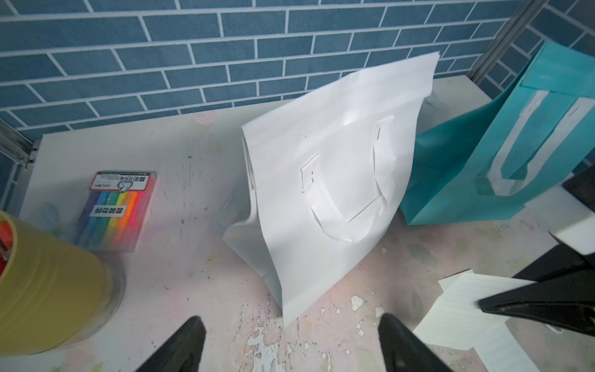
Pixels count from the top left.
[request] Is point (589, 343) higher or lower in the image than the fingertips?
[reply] lower
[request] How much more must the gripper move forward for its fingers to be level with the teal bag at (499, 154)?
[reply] 21.9cm
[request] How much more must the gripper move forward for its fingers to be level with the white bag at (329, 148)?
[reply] 12.1cm
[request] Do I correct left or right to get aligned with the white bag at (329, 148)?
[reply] right
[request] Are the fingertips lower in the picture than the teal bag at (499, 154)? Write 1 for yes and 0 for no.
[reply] 1
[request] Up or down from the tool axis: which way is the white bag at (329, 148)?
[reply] up
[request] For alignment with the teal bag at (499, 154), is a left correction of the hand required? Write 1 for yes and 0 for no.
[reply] 0
